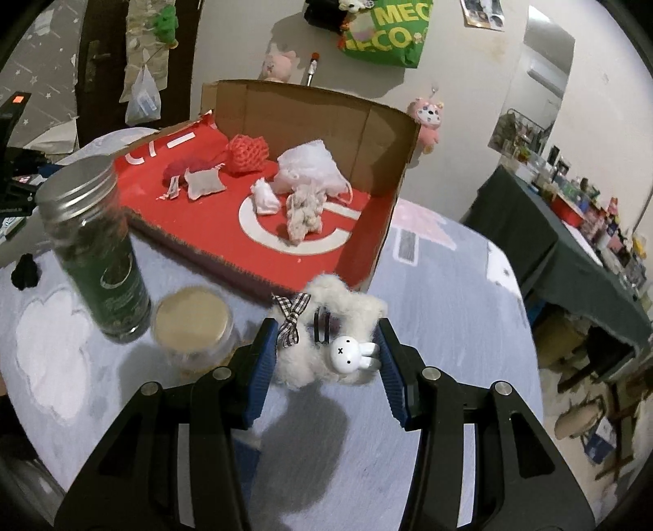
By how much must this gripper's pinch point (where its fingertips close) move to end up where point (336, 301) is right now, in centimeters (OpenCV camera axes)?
(0.5, -1.7, -1.0)

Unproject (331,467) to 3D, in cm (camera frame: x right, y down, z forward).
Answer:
(0.4, 12.9, 11.8)

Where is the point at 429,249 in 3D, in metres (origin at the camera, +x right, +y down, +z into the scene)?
(0.135, -0.014, 0.305)

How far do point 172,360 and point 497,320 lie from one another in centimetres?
30.7

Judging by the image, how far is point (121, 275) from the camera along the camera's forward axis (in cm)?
12.0

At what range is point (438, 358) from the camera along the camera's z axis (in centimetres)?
19.2

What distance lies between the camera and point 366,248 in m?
0.249

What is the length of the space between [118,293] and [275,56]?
132.4cm

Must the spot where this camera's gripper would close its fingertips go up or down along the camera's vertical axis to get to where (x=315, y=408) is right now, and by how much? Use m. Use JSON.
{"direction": "down", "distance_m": 0.062}

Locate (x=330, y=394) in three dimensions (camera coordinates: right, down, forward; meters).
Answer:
(0.004, 0.092, 0.157)

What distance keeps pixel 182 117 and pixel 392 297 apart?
1.742 metres

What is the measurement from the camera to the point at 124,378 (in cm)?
12.3

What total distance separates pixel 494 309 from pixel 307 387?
0.771ft

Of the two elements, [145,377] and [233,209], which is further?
[233,209]

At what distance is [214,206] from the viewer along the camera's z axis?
27.9 cm

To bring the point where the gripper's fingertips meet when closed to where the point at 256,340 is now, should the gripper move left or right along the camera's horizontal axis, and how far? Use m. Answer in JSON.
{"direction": "left", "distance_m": 0.029}

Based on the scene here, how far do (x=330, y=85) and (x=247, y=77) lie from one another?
495 millimetres

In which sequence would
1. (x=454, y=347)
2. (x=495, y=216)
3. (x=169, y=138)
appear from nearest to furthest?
(x=454, y=347) → (x=169, y=138) → (x=495, y=216)

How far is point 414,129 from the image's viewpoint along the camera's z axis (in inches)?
11.20

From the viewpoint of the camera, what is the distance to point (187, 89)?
1168mm

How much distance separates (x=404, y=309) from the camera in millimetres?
226

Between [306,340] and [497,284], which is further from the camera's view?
[497,284]

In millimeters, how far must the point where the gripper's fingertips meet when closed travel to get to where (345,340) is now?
33

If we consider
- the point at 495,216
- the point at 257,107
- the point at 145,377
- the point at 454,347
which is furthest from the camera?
the point at 495,216

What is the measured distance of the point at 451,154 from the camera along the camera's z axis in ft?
3.366

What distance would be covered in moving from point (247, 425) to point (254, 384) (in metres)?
0.015
